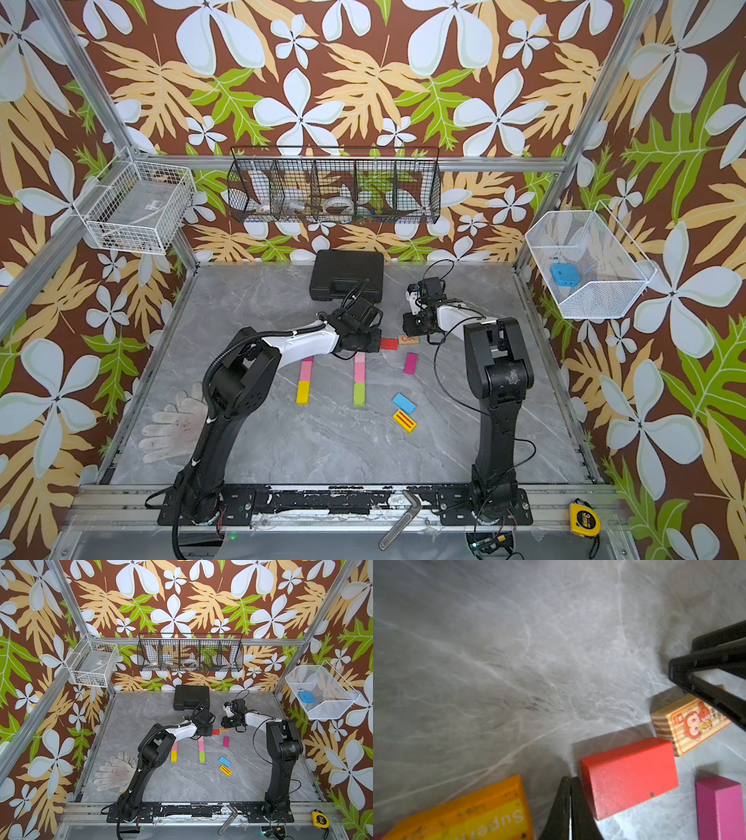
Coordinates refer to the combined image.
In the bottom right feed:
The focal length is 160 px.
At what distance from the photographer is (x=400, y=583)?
87 mm

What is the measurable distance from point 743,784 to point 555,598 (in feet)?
0.70

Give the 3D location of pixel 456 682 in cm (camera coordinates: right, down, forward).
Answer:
(-5.6, -0.9, 9.0)

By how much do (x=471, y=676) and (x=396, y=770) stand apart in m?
0.06

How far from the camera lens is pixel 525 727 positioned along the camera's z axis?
0.10m

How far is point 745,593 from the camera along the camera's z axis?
0.14m

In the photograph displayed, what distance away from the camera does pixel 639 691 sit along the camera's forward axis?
0.370 ft

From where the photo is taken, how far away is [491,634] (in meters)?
0.10

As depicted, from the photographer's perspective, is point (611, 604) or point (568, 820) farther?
point (611, 604)

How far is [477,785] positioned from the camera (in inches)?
3.53

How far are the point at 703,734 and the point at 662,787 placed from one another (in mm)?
47

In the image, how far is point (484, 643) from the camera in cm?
9.4

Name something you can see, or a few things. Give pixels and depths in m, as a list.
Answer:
- red block (630, 775): 0.092 m
- monkey-printed wooden block (690, 723): 0.103 m

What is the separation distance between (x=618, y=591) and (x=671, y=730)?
100 millimetres

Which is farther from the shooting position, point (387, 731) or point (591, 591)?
point (591, 591)

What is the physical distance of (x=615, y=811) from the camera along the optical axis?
3.50 inches

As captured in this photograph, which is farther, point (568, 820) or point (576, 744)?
point (576, 744)

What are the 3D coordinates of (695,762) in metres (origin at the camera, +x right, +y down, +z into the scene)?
(0.109, 0.047, 0.120)
